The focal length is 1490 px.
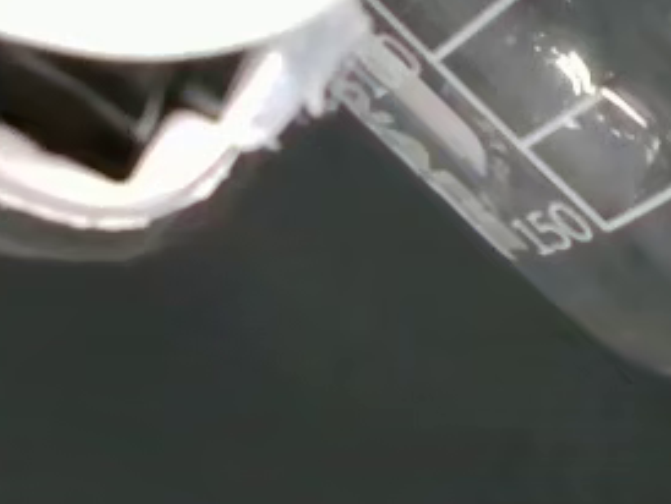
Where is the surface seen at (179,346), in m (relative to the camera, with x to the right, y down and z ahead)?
(-0.028, 0.017, 0.267)

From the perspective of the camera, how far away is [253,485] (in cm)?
27.4

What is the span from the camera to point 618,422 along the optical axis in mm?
312

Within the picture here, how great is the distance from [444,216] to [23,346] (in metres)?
0.086

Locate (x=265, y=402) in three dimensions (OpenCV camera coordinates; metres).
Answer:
(-0.013, 0.028, 0.275)

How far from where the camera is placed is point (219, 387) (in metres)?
0.270

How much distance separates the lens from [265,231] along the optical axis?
27.4 cm

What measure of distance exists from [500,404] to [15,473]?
99 millimetres

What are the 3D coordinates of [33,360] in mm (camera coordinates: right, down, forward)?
(-52, 19, 254)

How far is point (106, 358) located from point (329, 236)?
0.049 m

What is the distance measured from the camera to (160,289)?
265 mm

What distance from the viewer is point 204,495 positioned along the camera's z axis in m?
0.269

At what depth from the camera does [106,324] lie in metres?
0.260

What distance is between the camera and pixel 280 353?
0.905ft

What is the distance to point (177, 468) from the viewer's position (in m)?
0.267

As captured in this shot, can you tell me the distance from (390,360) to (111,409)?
5.7cm
